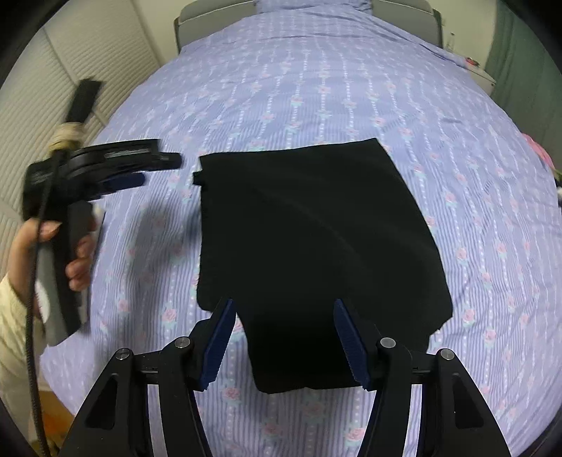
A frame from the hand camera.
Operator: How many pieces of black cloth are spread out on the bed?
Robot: There is one piece of black cloth on the bed.
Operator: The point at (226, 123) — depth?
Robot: 36.1 centimeters.
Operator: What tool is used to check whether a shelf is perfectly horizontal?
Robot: A spirit level
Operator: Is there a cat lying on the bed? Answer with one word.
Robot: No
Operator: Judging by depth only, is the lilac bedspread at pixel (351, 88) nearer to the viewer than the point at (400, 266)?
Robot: No.
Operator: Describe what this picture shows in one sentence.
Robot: A black piece of cloth is spread out on a bed with a pale floral cover, with black gripper jaws at the bottom and a hand holding a black device on the left.
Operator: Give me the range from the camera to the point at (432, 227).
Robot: 24.4 centimeters.
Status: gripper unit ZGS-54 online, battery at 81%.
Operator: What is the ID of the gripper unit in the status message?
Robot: The gripper unit's ID is ZGS-54.
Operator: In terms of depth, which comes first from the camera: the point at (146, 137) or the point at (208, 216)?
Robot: The point at (208, 216).
